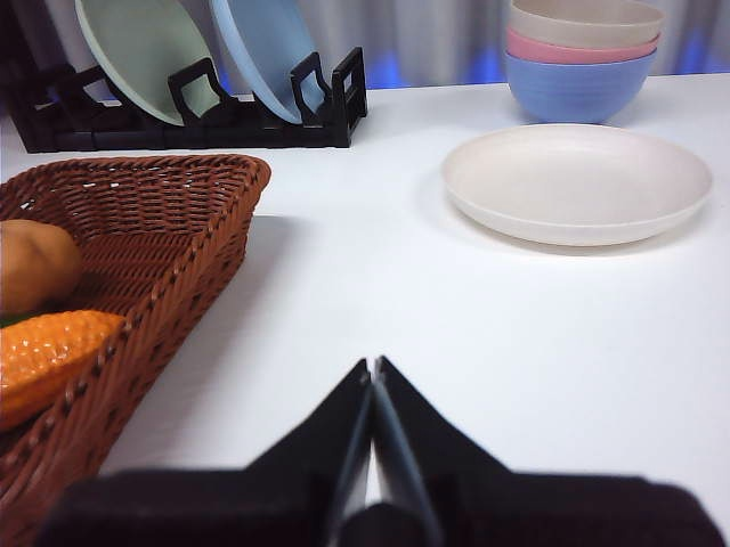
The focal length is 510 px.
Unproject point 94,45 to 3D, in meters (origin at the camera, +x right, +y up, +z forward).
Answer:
(-0.290, 0.236, 0.535)

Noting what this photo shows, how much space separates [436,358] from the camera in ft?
0.96

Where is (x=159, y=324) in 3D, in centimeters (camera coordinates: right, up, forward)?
(-10.3, -2.5, 24.6)

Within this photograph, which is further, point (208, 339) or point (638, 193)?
point (638, 193)

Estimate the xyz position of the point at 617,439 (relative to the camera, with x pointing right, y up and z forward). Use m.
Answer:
(0.113, -0.078, 0.240)

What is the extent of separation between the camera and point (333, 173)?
21.09 inches

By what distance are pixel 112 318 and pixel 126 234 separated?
6.62 inches

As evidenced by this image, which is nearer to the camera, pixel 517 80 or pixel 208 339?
pixel 208 339

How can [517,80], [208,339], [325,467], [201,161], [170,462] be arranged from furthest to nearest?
[517,80]
[201,161]
[208,339]
[170,462]
[325,467]

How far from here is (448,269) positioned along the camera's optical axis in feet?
1.21

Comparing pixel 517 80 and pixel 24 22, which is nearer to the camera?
pixel 517 80

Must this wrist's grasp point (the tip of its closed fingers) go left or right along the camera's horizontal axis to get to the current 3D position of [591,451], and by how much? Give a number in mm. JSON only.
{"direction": "right", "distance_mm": 98}

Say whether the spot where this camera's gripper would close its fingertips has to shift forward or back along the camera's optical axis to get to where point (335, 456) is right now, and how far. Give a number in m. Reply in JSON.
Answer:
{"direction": "back", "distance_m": 0.040}

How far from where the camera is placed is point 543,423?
0.25 m

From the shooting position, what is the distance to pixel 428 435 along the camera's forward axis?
3.53 inches

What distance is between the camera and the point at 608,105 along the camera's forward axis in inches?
20.47

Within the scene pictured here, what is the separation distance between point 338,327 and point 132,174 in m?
0.21

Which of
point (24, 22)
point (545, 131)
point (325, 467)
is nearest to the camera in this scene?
point (325, 467)

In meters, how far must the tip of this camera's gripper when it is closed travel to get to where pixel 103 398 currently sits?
0.14

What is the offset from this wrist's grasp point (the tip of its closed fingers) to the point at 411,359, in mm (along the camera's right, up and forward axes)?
(20, -21, 171)

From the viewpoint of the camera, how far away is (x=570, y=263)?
1.183ft

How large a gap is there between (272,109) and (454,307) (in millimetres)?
347

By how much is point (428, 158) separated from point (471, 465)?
49.2 cm

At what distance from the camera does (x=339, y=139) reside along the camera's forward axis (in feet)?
1.95

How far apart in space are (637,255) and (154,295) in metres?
0.31

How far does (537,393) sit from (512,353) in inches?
1.22

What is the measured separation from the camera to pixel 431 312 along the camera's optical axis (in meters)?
0.33
